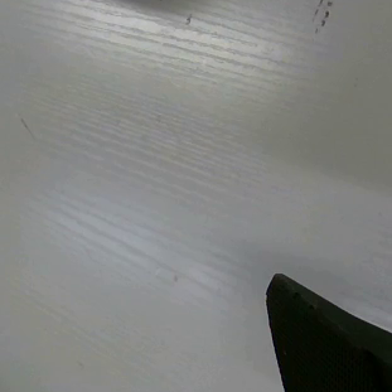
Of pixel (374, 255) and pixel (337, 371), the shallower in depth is pixel (337, 371).
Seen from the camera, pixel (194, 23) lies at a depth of 23 centimetres.
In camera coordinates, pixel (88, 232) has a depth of 27 centimetres.
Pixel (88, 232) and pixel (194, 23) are 12 centimetres apart.
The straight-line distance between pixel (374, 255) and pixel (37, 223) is 18 centimetres.
